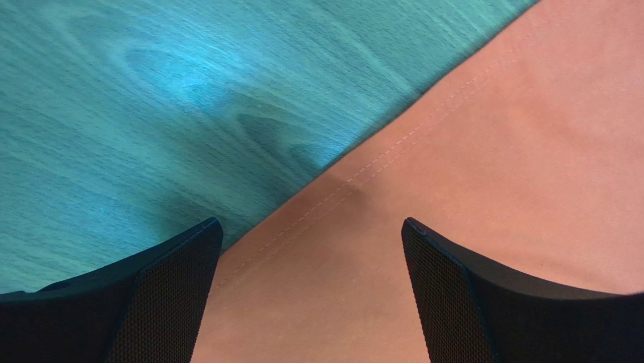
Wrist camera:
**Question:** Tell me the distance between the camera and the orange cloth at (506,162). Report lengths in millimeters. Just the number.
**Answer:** 192

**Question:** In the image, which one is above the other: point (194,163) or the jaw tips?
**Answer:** point (194,163)

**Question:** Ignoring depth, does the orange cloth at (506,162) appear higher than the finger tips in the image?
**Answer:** yes

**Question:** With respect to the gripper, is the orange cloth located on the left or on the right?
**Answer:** right

